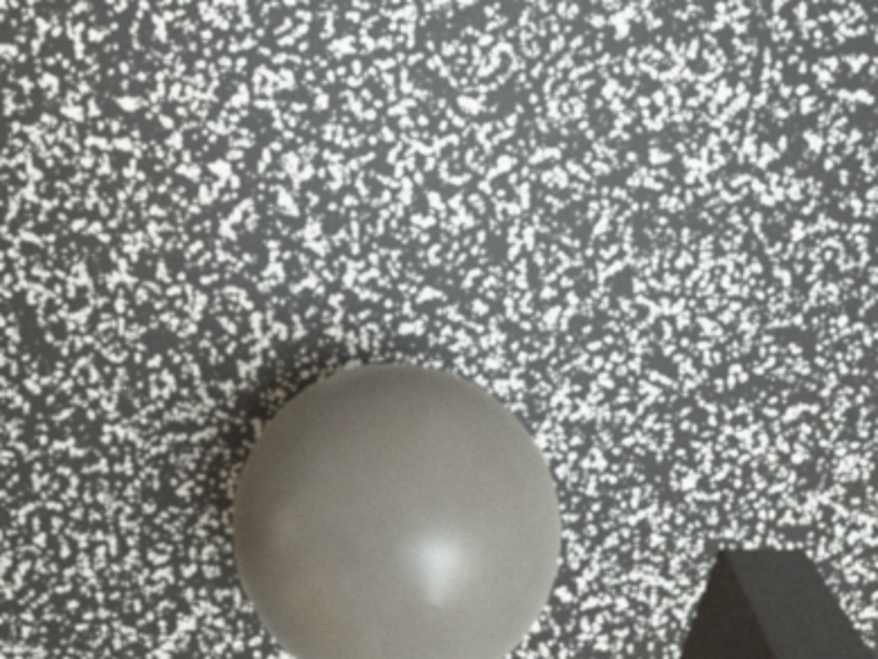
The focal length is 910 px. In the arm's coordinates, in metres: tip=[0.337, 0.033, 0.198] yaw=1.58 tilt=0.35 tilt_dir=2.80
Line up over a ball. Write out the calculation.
Ball: at (397, 529)
Spot straight below the gripper: (218, 323)
Gap right in the picture ≈ 0.032 m
Gap up in the picture ≈ -0.022 m
Picture right, in the arm's axes = (cos(yaw), sin(yaw)) = (cos(1.58), sin(1.58)) = (-0.009, 1.000)
Picture up, in the arm's axes = (-sin(yaw), cos(yaw)) = (-1.000, -0.009)
Move = gap right * picture right + gap up * picture up = 0.032 * (-0.009, 1.000) + (-0.022) * (-1.000, -0.009) = (0.022, 0.032) m
Target = tip + move = (0.337, 0.033) + (0.022, 0.032) = (0.359, 0.065) m
Length of the move = sqrt(0.022^2 + 0.032^2) = 0.039 m
Lined up before the move (within 0.02 m)? 0.039 >= 0.02, so no
